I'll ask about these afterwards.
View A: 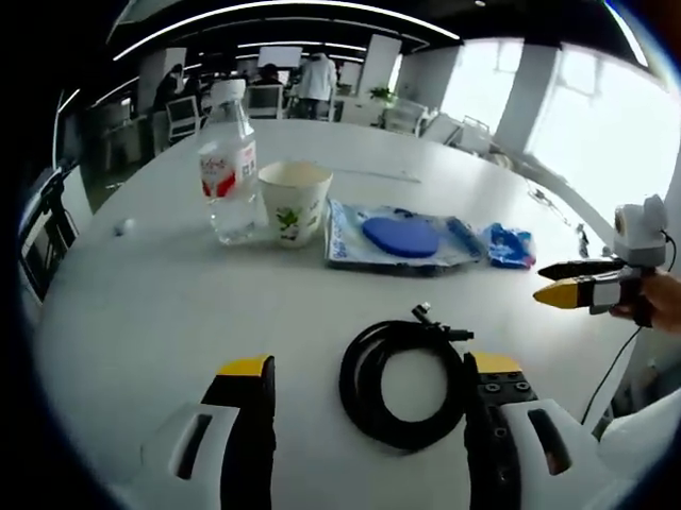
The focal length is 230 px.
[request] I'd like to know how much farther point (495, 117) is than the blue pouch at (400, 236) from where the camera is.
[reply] 80.3 inches.
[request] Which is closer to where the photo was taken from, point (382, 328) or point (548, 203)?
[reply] Point (382, 328).
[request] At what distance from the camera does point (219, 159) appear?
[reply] 6.1 inches.
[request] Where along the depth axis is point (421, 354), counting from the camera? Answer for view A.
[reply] 7.0 inches.
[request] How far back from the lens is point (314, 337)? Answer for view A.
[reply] 6.9 inches.
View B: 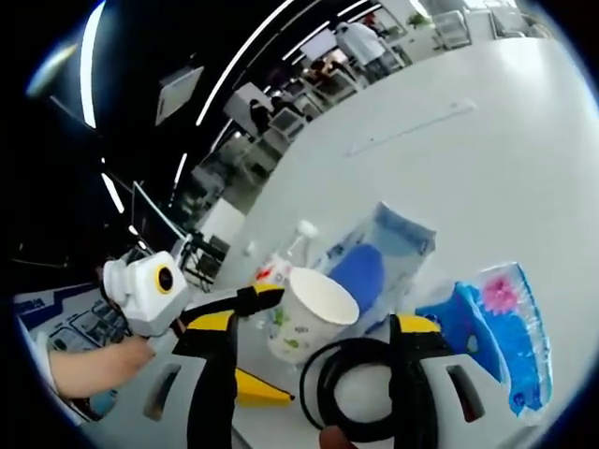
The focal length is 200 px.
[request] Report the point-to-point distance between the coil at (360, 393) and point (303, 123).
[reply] 122.1 inches.
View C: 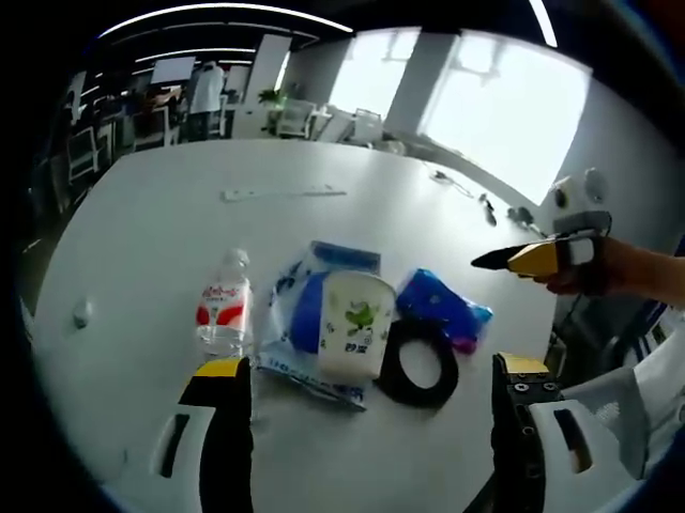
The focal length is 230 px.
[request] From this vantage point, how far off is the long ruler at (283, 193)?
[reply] 17.8 inches.
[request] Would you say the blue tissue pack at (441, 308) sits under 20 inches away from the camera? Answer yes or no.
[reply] Yes.
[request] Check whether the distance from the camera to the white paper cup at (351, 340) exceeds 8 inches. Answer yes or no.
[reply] No.
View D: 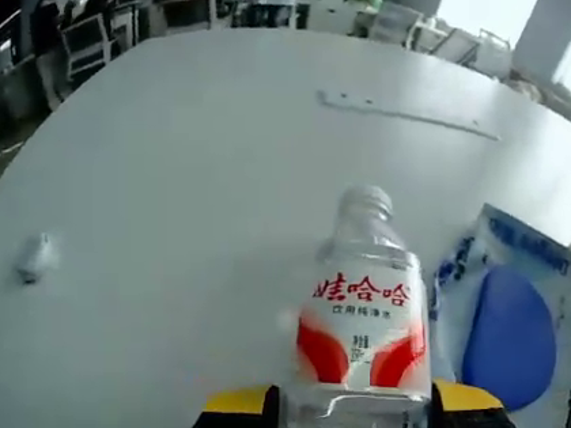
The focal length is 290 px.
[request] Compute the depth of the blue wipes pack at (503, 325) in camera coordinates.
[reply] 5.1 inches.
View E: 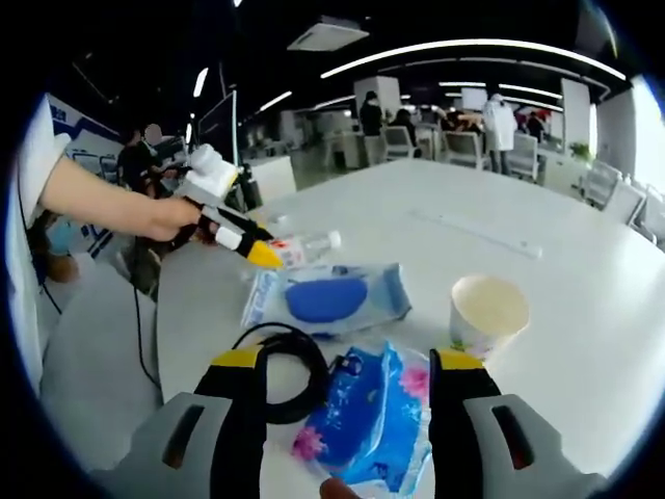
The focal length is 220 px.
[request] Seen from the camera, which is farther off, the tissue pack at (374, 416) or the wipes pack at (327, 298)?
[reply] The wipes pack.
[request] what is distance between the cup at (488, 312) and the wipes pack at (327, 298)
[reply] 7.6 inches.
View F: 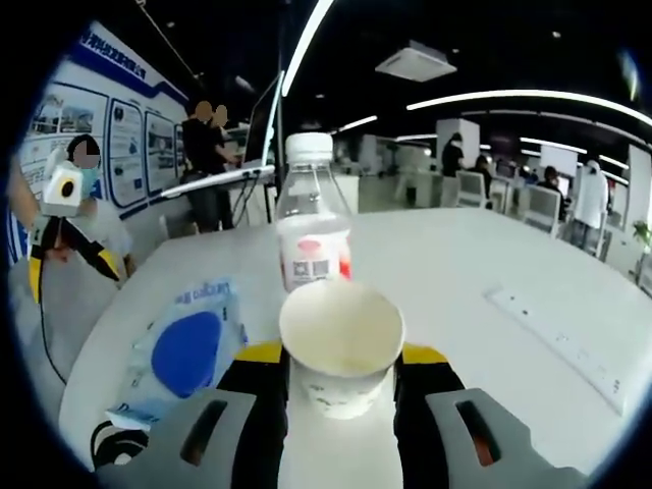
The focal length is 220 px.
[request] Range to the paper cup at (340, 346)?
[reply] 3.6 inches.
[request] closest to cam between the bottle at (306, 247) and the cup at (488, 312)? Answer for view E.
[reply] The cup.
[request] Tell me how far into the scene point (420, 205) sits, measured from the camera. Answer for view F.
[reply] 160.3 inches.
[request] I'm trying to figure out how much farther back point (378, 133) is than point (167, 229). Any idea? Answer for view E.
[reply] 109.6 inches.
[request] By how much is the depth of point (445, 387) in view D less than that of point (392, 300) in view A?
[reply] 5.6 inches.
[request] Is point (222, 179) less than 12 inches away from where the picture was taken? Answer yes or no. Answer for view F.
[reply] No.
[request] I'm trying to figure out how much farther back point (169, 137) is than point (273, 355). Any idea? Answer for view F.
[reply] 84.1 inches.
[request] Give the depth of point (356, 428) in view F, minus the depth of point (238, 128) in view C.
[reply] -83.4 inches.
